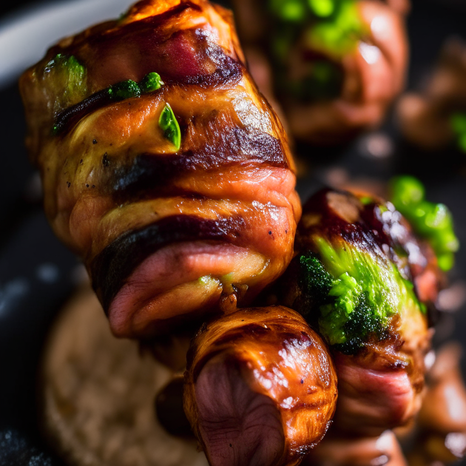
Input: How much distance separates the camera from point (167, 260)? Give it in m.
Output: 0.155 metres
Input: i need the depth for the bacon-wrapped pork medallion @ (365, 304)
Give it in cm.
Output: 16.8 centimetres
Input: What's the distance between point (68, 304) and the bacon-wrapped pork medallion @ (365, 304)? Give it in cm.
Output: 9.4 centimetres
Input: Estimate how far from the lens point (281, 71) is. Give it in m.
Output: 0.241 metres
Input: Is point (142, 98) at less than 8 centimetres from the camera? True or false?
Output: False
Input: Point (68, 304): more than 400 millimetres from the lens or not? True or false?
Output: False
